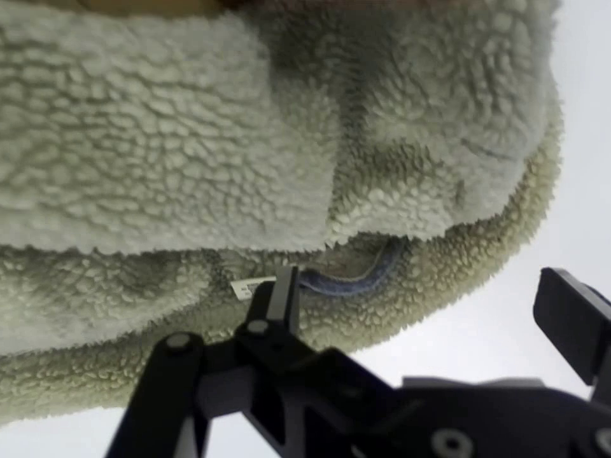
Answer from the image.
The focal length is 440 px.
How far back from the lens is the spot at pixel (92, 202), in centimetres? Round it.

Approx. 11 cm

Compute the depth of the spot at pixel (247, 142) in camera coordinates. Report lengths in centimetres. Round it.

Approx. 13 cm

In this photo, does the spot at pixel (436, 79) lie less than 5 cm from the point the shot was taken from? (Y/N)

N

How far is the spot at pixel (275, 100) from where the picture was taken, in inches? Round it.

Approx. 6 in

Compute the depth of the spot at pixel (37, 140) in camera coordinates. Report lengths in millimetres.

Approx. 101 mm

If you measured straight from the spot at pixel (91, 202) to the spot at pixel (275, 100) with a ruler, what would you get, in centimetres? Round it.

Approx. 7 cm

